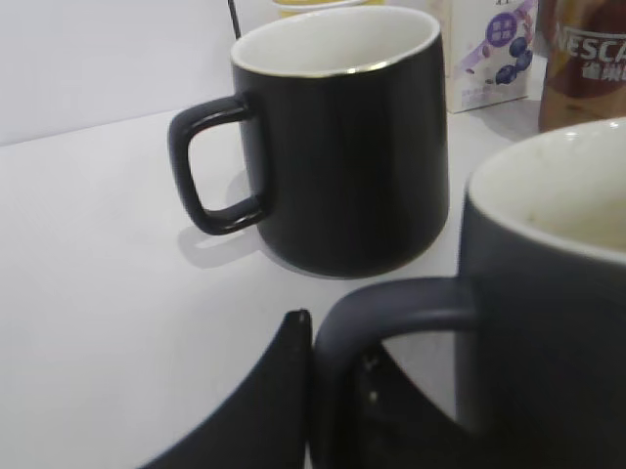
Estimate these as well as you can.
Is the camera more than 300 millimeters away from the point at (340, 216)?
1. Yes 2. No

2

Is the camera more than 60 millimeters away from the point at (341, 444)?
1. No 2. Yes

2

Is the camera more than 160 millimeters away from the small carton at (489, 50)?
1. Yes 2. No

1

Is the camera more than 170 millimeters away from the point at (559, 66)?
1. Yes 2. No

1

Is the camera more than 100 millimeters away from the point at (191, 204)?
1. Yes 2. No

1

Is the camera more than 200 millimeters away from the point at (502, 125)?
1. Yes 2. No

1

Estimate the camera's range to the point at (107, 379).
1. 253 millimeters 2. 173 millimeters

2

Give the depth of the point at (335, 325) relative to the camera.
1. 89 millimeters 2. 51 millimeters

1

